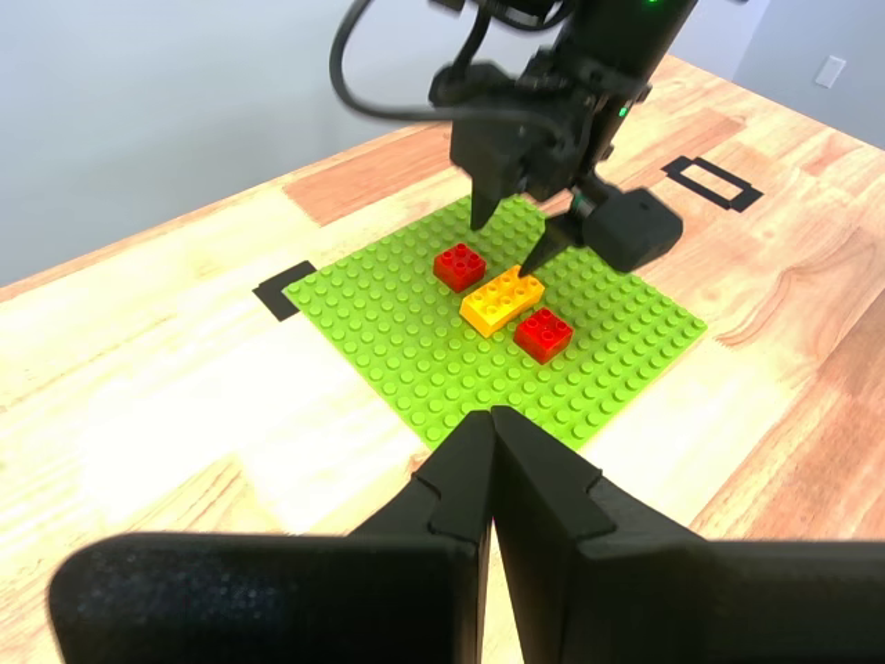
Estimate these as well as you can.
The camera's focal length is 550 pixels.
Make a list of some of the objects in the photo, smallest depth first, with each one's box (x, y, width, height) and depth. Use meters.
- red toy brick: [514, 307, 58, 57], 0.408 m
- yellow toy brick: [460, 266, 85, 72], 0.420 m
- green building baseplate: [285, 198, 422, 250], 0.439 m
- red toy brick: [434, 243, 53, 49], 0.450 m

